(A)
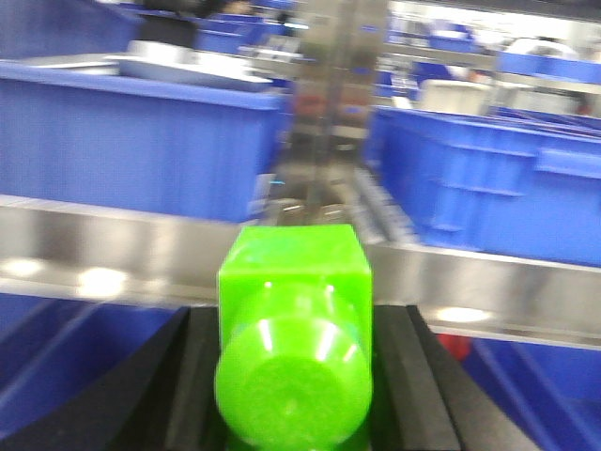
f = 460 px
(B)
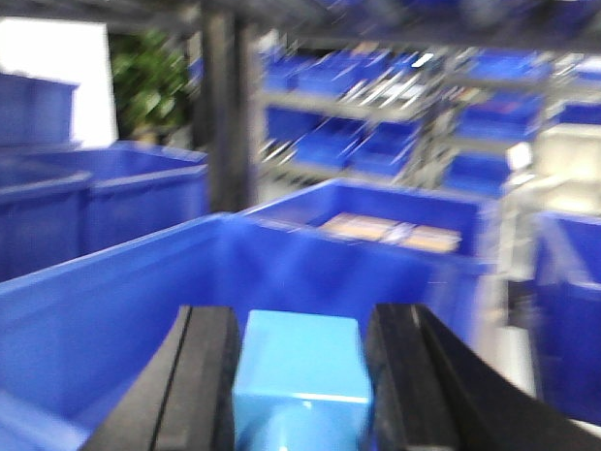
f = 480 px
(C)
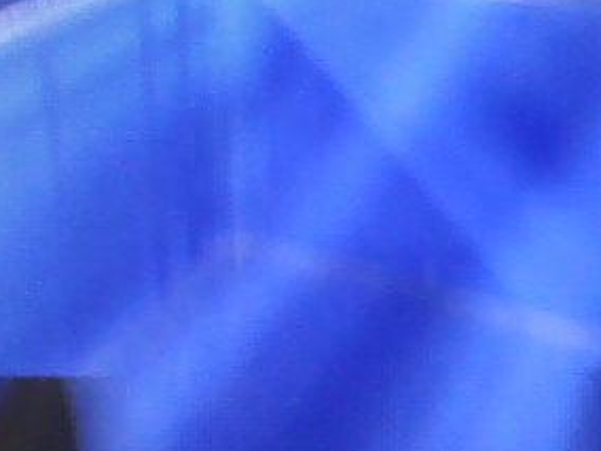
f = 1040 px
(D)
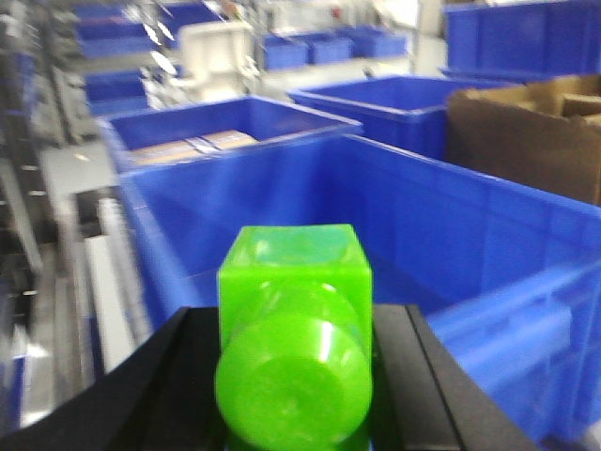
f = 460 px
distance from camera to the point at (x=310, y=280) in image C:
52.1 cm
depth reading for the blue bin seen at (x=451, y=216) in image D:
49.7 cm
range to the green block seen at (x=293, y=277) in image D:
8.9 cm
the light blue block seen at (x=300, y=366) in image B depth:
10.6 cm
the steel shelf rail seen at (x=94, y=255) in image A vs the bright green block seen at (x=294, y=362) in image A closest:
the bright green block
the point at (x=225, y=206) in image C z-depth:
53.0 cm
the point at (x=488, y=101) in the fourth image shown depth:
68.2 cm
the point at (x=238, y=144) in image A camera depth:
52.6 cm
